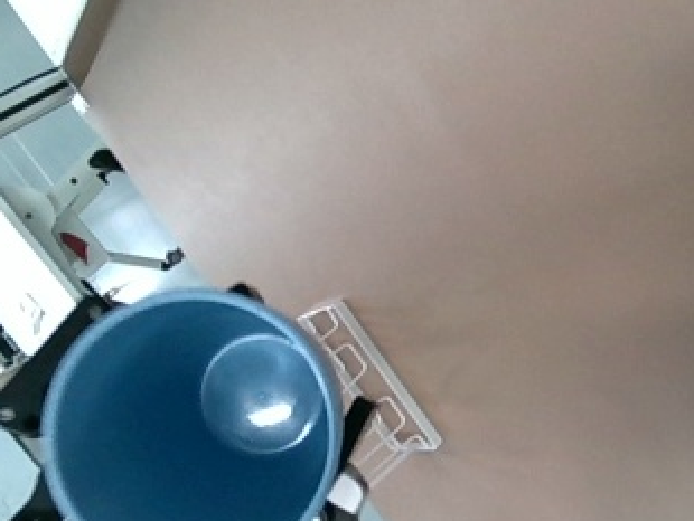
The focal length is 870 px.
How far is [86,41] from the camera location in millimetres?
1276

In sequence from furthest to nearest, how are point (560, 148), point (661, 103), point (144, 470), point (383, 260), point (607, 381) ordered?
point (383, 260) → point (607, 381) → point (560, 148) → point (661, 103) → point (144, 470)

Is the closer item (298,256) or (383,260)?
(383,260)

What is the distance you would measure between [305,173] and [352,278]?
0.483 ft

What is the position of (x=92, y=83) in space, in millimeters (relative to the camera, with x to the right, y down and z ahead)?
(-372, -260, 1364)

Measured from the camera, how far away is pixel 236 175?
1.159 m

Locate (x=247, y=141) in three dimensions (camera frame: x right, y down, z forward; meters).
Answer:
(-0.116, -0.141, 1.076)

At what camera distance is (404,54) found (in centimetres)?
74.1

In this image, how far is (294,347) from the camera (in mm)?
289

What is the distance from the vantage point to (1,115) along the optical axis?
1.412 meters

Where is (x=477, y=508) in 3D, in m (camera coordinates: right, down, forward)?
(0.187, 0.355, 1.206)

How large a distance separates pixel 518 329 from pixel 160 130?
64.4 cm

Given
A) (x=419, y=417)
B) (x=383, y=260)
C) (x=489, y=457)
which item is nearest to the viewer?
(x=383, y=260)

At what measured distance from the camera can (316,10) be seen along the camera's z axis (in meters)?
0.804

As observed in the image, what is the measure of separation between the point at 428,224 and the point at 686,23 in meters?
0.393

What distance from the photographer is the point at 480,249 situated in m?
0.820

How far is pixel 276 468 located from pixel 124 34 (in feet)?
3.225

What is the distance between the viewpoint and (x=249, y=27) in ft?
2.989

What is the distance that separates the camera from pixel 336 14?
2.564ft

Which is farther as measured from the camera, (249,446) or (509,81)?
(509,81)

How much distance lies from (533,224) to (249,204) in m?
0.532

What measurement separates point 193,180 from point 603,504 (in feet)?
2.365

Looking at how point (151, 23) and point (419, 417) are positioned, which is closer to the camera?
point (151, 23)
